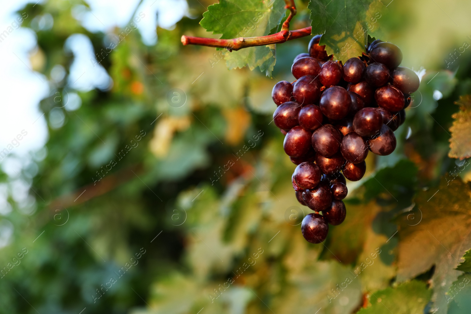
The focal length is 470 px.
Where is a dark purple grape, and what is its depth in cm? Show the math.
Position in the image: (335, 102)
Endpoints: (333, 119), (337, 86)
Apparent size = sqrt((337 - 333)**2 + (119 - 86)**2) = 33 px
Physical size ~ 2.1 cm
Depth = focal length * physical size / apparent size = 470 * 2.1 / 33 = 29.9 cm
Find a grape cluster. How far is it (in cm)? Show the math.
Position in the image: (339, 124)
Endpoints: (303, 234), (375, 40)
Apparent size = sqrt((375 - 303)**2 + (234 - 40)**2) = 207 px
Physical size ~ 13.6 cm
Depth = focal length * physical size / apparent size = 470 * 13.6 / 207 = 30.9 cm
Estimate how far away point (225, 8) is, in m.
0.34
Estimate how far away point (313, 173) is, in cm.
29.9
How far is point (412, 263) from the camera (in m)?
0.40
